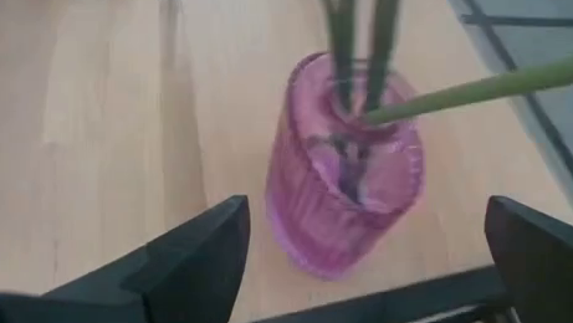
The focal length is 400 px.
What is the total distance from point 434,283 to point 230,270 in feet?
0.251

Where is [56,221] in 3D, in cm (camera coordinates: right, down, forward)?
(-16.7, 4.4, 31.2)

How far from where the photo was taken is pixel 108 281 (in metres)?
0.066

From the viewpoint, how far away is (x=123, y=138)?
0.356 m

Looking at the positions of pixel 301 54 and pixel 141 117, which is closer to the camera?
pixel 301 54

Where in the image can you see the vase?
[346, 188]

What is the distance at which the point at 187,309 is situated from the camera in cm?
7.8

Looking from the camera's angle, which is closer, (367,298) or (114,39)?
(367,298)

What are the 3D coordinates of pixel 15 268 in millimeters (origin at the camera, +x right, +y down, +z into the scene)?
(-182, 73, 291)

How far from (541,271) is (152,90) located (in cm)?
36.7

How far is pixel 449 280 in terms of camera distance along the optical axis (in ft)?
0.457

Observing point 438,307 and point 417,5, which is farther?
point 417,5

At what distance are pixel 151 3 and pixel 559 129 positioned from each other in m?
1.727

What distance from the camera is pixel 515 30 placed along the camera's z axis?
75.11 inches

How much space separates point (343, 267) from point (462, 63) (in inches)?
6.60

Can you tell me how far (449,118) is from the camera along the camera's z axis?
0.739 ft

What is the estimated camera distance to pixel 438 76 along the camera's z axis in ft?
0.798

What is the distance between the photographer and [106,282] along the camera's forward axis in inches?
2.59
